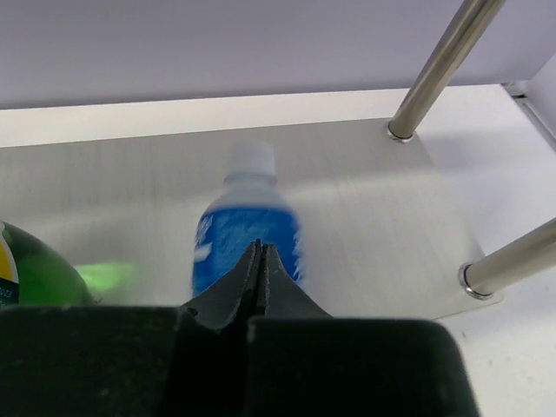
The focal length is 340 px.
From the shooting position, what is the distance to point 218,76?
1.301ft

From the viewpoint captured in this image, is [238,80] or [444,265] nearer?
[444,265]

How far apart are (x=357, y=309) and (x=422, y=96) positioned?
0.19 metres

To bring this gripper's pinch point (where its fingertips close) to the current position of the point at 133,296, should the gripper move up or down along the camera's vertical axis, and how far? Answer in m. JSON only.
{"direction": "down", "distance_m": 0.039}

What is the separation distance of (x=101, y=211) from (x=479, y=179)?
1.358 ft

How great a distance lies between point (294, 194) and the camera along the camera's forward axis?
0.28m

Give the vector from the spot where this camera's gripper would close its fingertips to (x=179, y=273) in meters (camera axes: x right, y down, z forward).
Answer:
(-0.062, 0.026, 0.087)

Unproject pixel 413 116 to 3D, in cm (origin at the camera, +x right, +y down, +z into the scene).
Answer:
(12.6, -8.7, 31.2)

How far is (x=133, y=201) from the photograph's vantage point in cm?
25.8

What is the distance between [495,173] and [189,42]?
39.4 cm

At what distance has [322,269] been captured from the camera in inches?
9.98

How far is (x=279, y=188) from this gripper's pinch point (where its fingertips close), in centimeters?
14.0

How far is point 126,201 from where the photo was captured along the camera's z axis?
257mm

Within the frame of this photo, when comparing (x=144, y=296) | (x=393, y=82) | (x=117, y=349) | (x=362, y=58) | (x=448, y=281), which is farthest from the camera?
(x=393, y=82)

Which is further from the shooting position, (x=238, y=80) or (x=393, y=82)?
(x=393, y=82)

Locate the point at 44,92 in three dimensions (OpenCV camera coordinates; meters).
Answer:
(-0.249, -0.127, 0.360)

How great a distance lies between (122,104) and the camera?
0.39 metres

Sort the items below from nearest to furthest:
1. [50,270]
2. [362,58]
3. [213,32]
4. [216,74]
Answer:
[50,270] → [213,32] → [216,74] → [362,58]

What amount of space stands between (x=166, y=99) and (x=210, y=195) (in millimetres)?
200

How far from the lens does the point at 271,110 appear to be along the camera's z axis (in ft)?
1.37

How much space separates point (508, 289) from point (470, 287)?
120 millimetres

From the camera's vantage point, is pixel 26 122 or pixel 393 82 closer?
pixel 26 122

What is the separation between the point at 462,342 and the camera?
0.03 meters

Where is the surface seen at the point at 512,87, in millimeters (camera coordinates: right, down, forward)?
(384, -201, 547)

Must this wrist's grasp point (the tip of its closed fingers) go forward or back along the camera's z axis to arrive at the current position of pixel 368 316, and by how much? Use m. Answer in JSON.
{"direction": "forward", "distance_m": 0.092}

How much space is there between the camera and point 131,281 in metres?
0.23

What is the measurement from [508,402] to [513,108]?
59.8 centimetres
